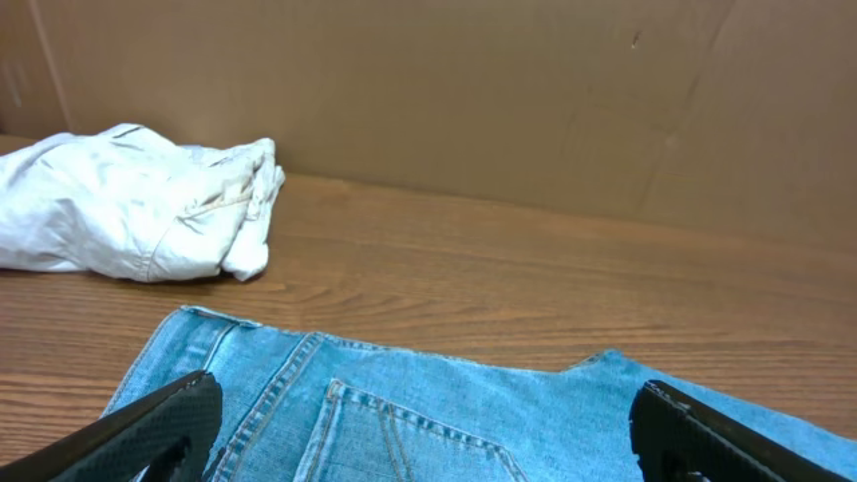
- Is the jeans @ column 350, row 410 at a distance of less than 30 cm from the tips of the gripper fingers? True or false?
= True.
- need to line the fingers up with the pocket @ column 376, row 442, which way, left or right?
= left
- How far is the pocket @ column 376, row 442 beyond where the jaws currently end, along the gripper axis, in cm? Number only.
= 10.6
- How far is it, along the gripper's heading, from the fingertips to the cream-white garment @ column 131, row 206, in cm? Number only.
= 26.6
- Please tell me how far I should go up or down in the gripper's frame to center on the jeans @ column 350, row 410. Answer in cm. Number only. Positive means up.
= -14.2
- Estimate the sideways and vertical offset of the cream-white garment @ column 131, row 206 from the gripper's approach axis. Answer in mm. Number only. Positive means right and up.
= [-251, -60]
